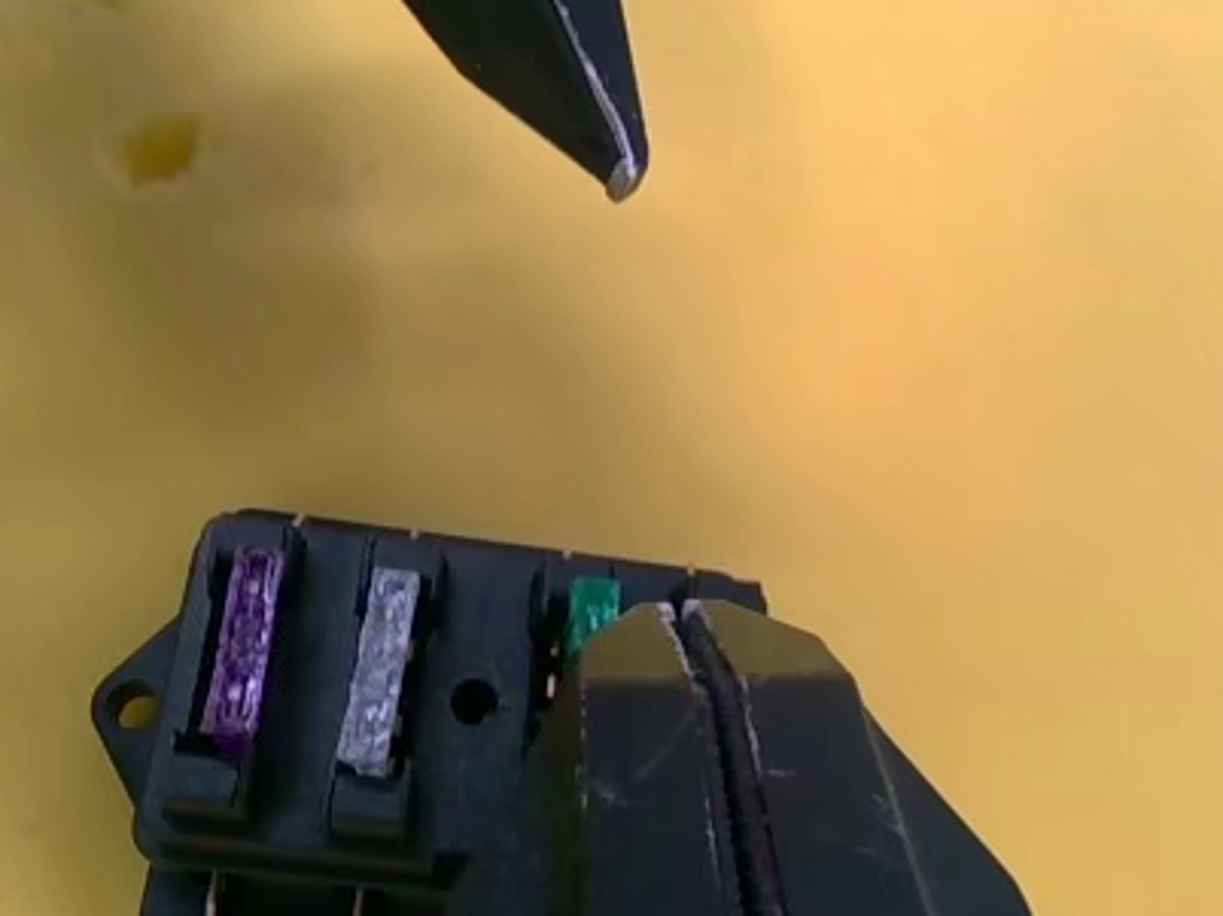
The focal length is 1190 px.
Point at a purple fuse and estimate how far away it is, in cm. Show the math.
Pixel: (235, 680)
Endpoints: (224, 747), (260, 549)
Apparent size = sqrt((260 - 224)^2 + (747 - 549)^2) = 201 px
True size: about 2.2 cm
Distance from the camera = focal length * true size / apparent size = 1190 * 2.2 / 201 = 13.0 cm
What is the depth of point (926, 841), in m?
0.07
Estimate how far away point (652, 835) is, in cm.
6.5
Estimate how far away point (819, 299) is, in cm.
17.4
